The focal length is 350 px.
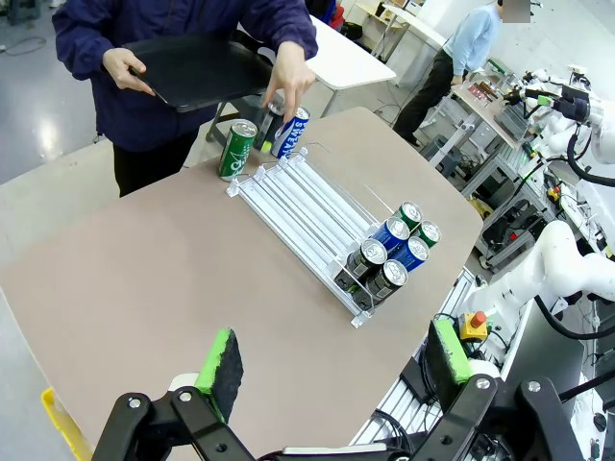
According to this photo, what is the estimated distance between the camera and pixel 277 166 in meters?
0.79

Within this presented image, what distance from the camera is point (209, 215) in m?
0.65

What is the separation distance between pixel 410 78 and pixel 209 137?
3.40m

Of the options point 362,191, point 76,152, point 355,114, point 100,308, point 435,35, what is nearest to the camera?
point 100,308

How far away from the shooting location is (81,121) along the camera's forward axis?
1755 millimetres

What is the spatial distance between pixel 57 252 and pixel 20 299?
0.348 ft

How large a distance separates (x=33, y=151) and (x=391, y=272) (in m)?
2.00

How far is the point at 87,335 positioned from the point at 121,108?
540 millimetres

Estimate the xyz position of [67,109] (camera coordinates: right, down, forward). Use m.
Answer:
(-1.530, -0.797, 1.757)

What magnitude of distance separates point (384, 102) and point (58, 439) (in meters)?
3.92

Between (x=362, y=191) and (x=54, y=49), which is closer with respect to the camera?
(x=362, y=191)

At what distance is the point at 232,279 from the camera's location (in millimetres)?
595

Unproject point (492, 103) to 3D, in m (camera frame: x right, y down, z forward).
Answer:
(1.359, -0.958, 2.165)

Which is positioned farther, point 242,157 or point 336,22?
point 336,22

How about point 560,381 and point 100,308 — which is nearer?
point 100,308

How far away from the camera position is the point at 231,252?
0.62m

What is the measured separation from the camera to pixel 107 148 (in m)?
1.73

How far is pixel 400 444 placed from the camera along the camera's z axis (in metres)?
0.65

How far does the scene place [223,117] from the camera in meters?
2.02

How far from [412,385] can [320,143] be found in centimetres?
67.3

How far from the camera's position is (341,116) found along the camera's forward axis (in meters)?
1.06

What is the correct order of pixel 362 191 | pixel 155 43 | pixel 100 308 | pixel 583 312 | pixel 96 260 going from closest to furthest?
pixel 100 308, pixel 96 260, pixel 155 43, pixel 362 191, pixel 583 312

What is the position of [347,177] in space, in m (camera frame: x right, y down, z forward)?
(0.106, -0.148, 0.890)
